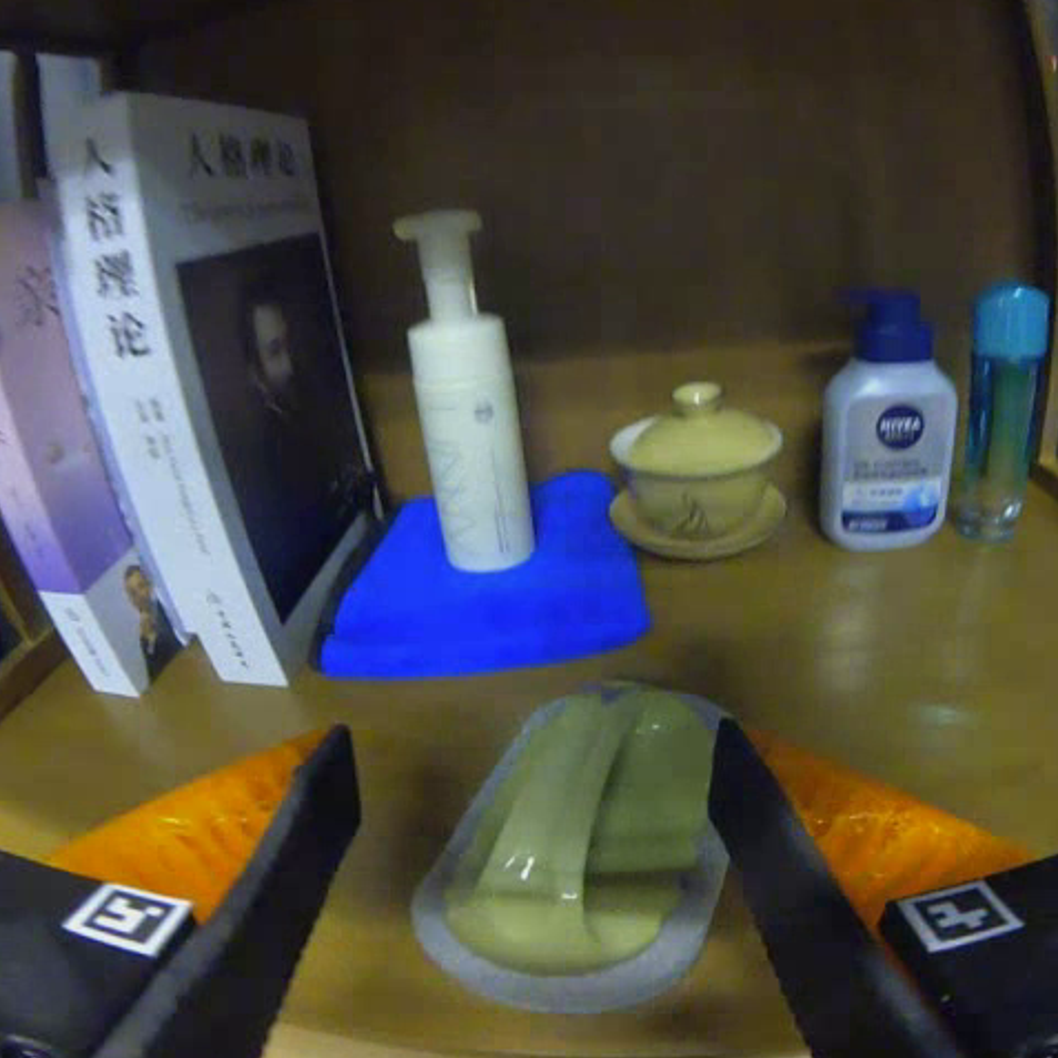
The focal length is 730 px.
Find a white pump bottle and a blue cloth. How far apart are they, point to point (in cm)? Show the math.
White pump bottle: at (466, 398), depth ≈ 30.8 cm
Blue cloth: at (426, 619), depth ≈ 29.0 cm
Offset across the image ≈ 10.7 cm
Depth offset = 30.8 − 29.0 = 1.8 cm
Total distance = √(offset across the image² + depth offset²) = √(10.7² + 1.8²) = 10.9 cm
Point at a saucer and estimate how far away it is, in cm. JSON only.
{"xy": [753, 531], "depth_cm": 33.8}
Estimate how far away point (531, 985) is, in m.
0.126
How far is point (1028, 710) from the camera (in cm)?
20.8
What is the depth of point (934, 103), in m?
0.314
